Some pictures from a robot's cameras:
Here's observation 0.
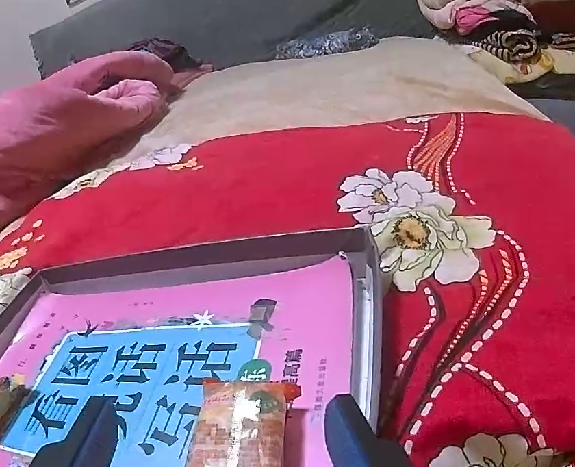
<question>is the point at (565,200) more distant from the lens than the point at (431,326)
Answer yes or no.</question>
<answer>yes</answer>
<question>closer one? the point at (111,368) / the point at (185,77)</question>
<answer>point at (111,368)</answer>
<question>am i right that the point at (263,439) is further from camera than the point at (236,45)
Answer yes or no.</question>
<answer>no</answer>
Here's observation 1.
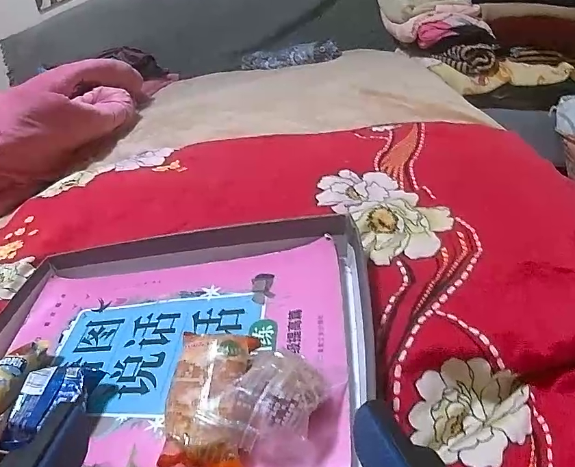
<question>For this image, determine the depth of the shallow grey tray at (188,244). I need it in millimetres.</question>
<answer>368</answer>
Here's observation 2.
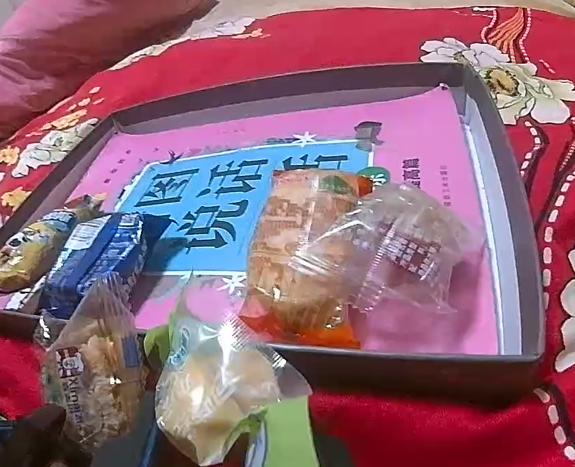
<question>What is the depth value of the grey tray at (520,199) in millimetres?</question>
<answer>151</answer>
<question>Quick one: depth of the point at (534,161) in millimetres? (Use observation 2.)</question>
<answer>192</answer>
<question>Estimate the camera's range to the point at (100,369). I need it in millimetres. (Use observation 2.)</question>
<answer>113</answer>
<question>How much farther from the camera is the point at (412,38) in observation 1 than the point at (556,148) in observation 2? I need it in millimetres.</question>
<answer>1318</answer>
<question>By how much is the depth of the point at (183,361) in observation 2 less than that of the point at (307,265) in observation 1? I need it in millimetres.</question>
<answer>229</answer>
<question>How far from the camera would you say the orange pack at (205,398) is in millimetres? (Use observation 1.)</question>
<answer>201</answer>
